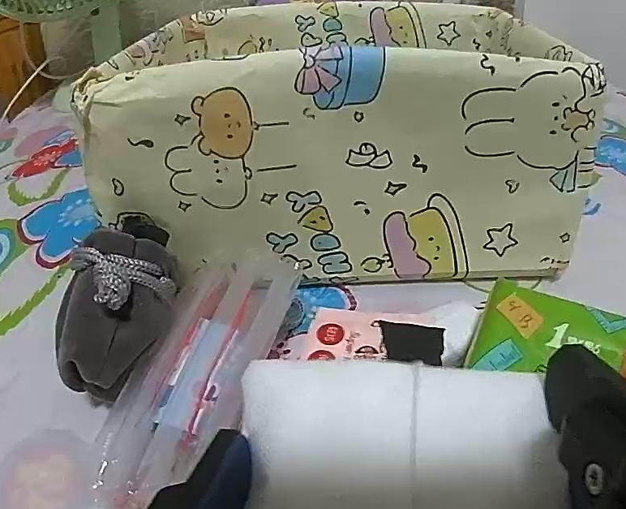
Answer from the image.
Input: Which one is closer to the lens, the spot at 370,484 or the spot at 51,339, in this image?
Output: It looks like the spot at 370,484 is nearer.
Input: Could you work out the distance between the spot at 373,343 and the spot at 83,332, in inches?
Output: Around 3.6 inches.
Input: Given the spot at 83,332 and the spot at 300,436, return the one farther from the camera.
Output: The spot at 83,332 is the farther one.
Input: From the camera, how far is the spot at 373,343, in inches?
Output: I'd estimate 5.8 inches.
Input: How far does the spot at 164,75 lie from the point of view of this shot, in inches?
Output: Roughly 6.0 inches from the viewpoint.
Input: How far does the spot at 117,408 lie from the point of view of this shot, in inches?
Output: I'd say 5.7 inches.
